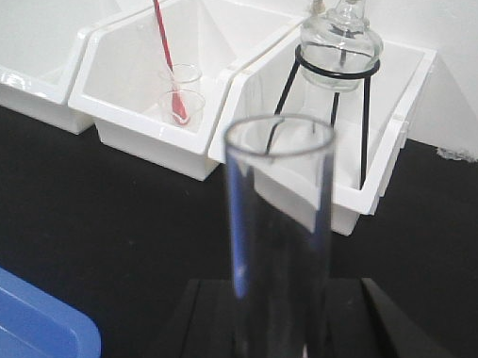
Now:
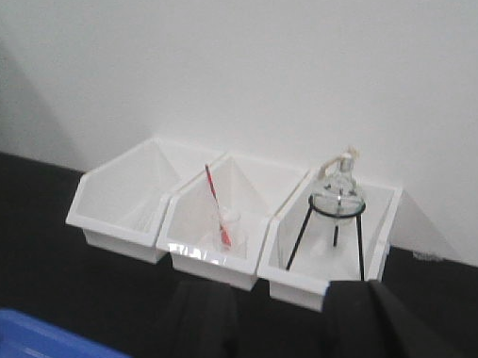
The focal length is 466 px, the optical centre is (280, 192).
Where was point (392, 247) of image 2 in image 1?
[410, 139]
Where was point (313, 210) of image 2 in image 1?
[301, 66]
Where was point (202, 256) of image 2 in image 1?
[135, 124]
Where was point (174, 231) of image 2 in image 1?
[98, 85]
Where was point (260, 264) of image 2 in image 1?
[214, 137]
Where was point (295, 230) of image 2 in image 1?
[275, 99]
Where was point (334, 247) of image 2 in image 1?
[330, 129]
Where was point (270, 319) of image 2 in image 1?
[224, 219]
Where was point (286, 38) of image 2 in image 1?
out of view
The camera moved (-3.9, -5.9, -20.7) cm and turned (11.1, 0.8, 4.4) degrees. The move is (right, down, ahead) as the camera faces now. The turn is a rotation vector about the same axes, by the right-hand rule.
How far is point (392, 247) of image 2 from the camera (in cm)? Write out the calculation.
Same point in image 1: (410, 139)
Lens distortion: small
With the camera's turn undone = (410, 139) rotated by (-11.1, -0.8, -4.4) degrees = (401, 220)
Shift in y = 220 - 247 = -27 px
Pixels from centre = 220 - 192 = 28 px
Depth = (focal length * move down - pixels from centre * move ahead) / shift = (466 * (-5.9) - 28 * (-20.7)) / (-27) = (-2749.4 - (-579.6)) / (-27) = -2169.8 / (-27) = 80.4 cm
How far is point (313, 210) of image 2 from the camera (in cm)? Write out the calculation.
Same point in image 1: (301, 66)
Lens distortion: small
With the camera's turn undone = (301, 66) rotated by (-11.1, -0.8, -4.4) degrees = (288, 158)
Shift in y = 158 - 210 = -52 px
Pixels from centre = 158 - 192 = -34 px
Depth = (focal length * move down - pixels from centre * move ahead) / shift = (466 * (-5.9) - (-34) * (-20.7)) / (-52) = (-2749.4 - 703.8) / (-52) = -3453.2 / (-52) = 66.4 cm
